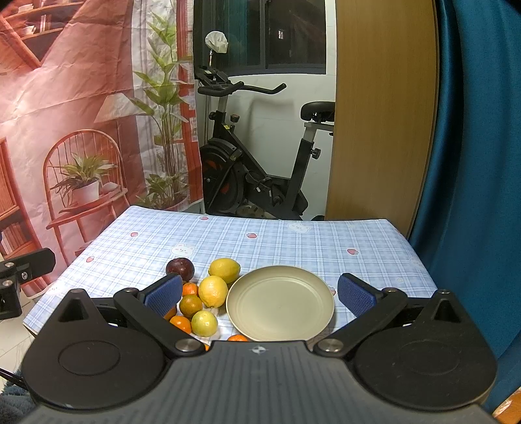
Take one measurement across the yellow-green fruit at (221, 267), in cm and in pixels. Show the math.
True span ≈ 6.0 cm
Edges: (211, 262), (238, 276)
Apparent span = √((238 - 211)² + (276 - 262)²) = 30 px
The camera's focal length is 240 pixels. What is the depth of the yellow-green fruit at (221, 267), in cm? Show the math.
Depth = focal length · true span / apparent span = 240 · 6.0 / 30 = 48.0 cm
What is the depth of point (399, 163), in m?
0.609
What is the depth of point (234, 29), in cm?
147.1
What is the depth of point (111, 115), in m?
0.878
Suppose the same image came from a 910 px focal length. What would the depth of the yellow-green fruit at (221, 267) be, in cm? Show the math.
Depth = focal length · true span / apparent span = 910 · 6.0 / 30 = 182.0 cm
